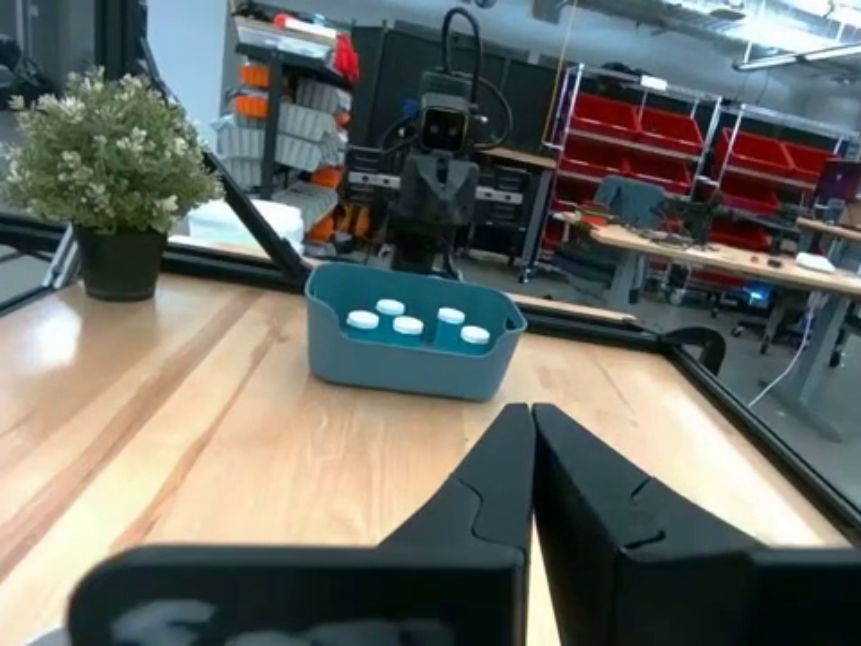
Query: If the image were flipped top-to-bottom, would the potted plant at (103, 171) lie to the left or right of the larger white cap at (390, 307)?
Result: left
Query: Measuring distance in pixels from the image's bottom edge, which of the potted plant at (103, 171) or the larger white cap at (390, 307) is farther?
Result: the potted plant
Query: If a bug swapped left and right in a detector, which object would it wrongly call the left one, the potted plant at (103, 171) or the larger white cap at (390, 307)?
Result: the larger white cap
